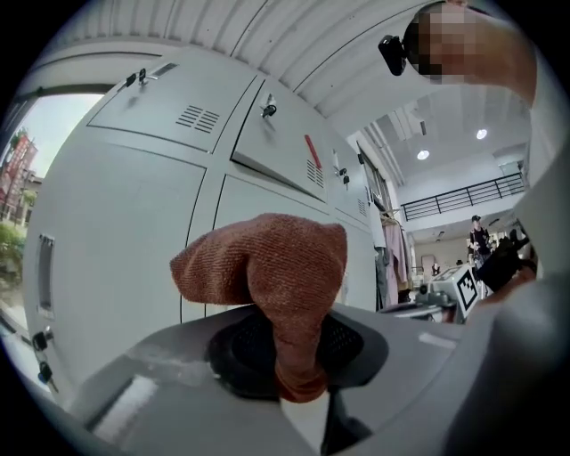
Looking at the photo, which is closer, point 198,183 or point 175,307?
point 175,307

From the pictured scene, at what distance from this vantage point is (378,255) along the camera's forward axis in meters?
1.019

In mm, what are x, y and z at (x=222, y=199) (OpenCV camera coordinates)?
(-98, -47, 189)

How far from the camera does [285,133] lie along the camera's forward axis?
28.3 cm

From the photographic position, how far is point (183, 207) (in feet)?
0.507

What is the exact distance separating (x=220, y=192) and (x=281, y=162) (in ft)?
0.463

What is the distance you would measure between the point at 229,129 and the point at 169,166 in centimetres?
13.6

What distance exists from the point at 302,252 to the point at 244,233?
0.094ft

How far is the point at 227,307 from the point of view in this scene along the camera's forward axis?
0.528 feet

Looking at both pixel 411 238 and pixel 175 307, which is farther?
pixel 411 238

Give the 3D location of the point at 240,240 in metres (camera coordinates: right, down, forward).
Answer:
(-0.022, 0.004, 0.061)

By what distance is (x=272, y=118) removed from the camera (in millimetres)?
260

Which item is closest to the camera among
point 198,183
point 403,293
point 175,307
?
point 175,307

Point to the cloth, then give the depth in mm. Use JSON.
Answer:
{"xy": [268, 268], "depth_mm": 59}

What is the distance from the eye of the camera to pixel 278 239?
2.43 inches

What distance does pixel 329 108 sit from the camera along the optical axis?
1129 millimetres

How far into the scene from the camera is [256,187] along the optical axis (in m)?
0.230

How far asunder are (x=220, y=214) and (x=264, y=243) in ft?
0.508

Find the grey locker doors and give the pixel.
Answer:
(117, 215)
